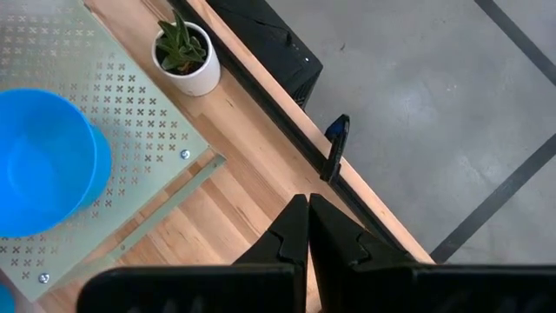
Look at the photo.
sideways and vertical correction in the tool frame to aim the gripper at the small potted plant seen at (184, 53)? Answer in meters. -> 0.133 meters to the left, then 0.055 meters up.
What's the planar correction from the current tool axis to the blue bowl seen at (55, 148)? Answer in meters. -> 0.231 meters to the left, then 0.030 meters down.
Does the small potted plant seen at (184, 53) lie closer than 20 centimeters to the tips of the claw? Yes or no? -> No.
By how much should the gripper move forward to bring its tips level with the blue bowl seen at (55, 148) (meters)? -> 0.158 meters.
